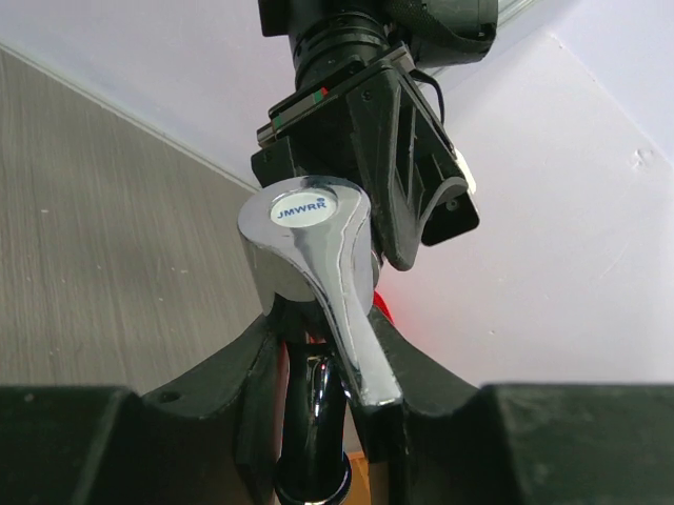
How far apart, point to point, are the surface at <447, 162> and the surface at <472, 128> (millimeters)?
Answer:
~649mm
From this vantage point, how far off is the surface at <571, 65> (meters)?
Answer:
Depth: 0.777m.
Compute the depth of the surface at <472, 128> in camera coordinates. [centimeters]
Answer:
The depth is 83.0cm.
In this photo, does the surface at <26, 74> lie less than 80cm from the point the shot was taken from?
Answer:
yes
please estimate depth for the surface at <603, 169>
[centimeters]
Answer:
Approximately 71.4cm.
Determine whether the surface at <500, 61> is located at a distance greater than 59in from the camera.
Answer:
no
